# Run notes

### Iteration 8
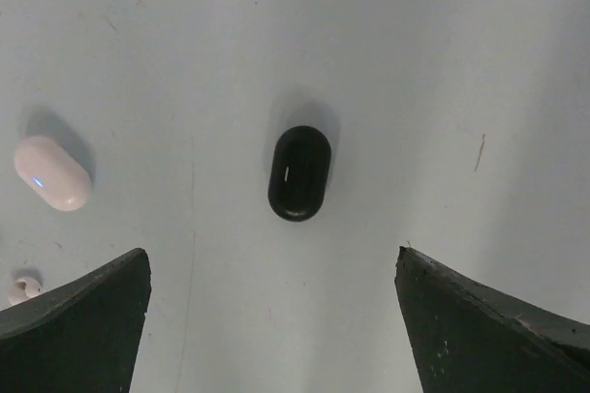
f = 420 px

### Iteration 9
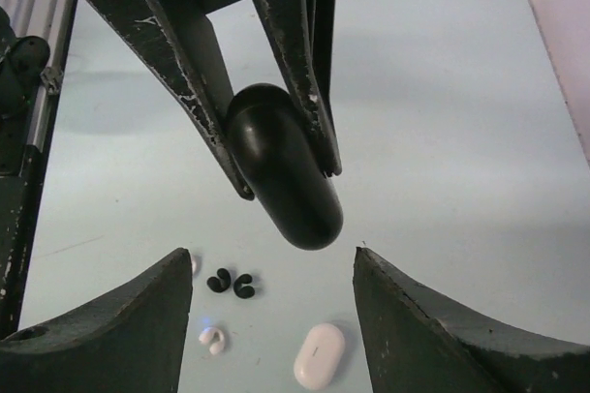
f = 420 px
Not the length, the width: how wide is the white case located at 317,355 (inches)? Approximately 1.6 inches.
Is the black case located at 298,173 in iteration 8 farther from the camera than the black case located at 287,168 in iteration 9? Yes.
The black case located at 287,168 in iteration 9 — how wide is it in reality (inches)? Approximately 0.9 inches.
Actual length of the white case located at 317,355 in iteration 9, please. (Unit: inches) Approximately 2.7 inches.
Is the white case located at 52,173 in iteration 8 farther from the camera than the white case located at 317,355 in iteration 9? No.
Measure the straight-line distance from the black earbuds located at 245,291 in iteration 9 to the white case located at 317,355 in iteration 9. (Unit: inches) Approximately 3.9 inches.
